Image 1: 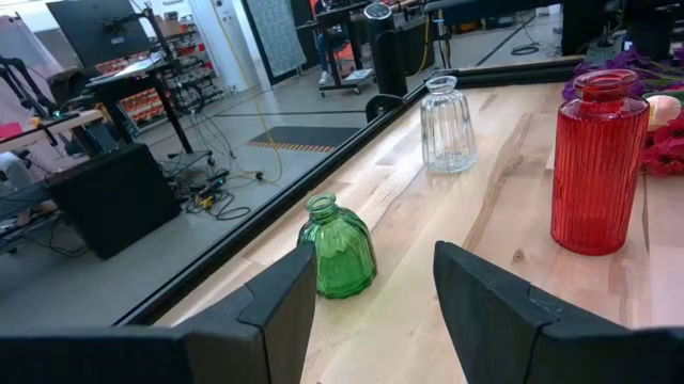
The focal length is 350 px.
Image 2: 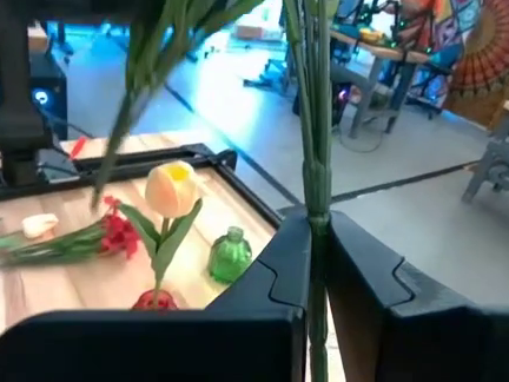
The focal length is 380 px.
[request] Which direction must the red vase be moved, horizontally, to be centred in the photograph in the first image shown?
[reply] Left
